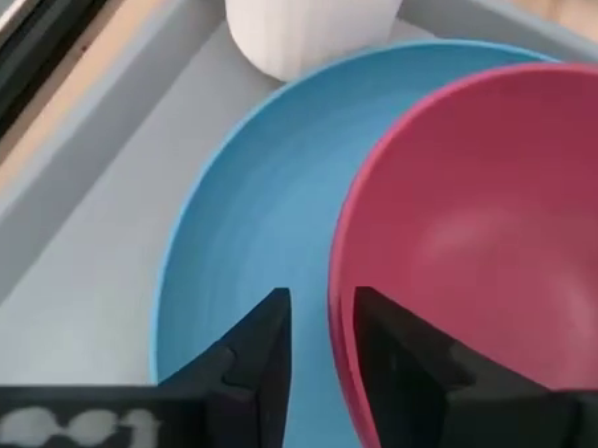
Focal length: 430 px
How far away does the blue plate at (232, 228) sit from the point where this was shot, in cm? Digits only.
18.3
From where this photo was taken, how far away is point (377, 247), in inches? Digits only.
5.8
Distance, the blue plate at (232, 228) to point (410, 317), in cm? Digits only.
11.0
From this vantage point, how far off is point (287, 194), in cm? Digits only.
19.7
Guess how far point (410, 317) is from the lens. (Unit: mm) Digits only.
86
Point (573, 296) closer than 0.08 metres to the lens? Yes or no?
No.
